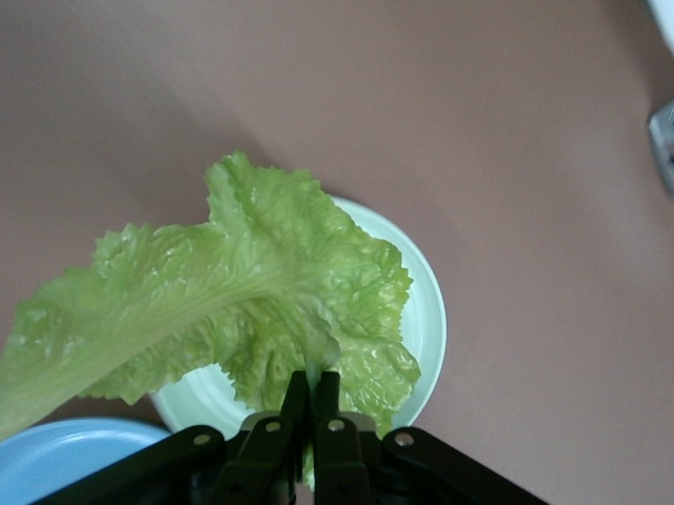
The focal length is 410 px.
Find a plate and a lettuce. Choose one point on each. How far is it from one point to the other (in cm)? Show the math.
Plate: at (200, 399), depth ≈ 27.2 cm
Lettuce: at (268, 289), depth ≈ 15.1 cm
Difference in the image plane ≈ 10.7 cm
Depth difference = 27.2 − 15.1 = 12.1 cm
Distance = √(difference in the image plane² + depth difference²) = √(10.7² + 12.1²) = 16.2 cm
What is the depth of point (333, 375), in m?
0.157
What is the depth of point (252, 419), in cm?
12.8
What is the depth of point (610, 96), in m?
0.313
